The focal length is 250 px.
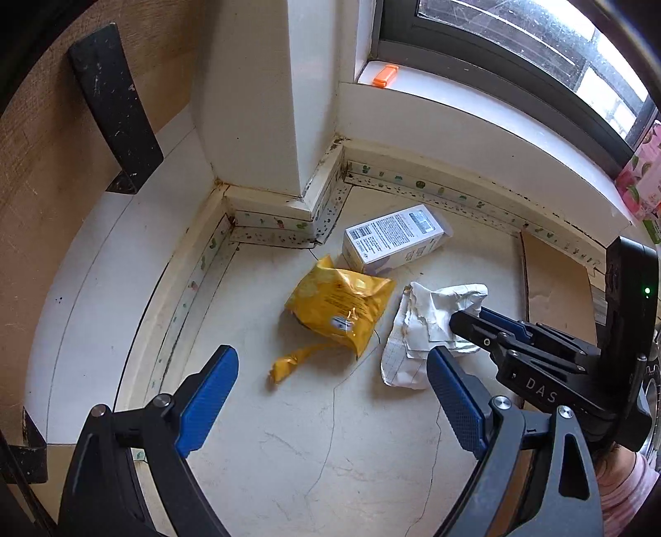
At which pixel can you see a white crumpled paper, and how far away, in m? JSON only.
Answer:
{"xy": [430, 322], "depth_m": 0.181}

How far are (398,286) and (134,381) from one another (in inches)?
9.40

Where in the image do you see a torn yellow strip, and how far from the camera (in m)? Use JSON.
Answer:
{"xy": [289, 364], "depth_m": 0.186}

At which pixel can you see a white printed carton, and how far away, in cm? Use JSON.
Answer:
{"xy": [393, 240], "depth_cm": 20.1}

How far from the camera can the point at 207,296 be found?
212 millimetres

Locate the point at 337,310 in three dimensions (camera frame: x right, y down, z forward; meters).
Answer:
(0.006, 0.021, 0.179)

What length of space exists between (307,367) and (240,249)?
127mm

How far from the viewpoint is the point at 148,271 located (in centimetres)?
16.0

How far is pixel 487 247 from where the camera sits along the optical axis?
24.4 cm

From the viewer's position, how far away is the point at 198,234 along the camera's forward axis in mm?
200

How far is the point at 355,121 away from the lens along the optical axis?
22.6 centimetres

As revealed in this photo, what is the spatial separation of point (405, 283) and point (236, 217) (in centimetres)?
17.3

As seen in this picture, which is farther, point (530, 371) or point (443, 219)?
point (443, 219)

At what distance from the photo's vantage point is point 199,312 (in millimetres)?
205

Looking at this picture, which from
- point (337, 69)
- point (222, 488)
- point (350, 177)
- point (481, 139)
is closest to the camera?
point (222, 488)

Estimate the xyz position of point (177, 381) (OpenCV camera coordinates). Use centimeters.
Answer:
(-13.1, 8.7, 18.0)

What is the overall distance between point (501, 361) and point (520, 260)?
18.9cm

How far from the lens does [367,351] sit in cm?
19.7

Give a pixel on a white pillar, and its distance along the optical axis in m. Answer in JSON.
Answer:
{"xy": [248, 103], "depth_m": 0.134}

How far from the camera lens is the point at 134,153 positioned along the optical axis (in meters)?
0.07

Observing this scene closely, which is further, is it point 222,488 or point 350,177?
point 350,177

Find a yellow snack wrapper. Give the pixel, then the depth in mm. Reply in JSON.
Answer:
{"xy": [343, 306], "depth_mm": 179}
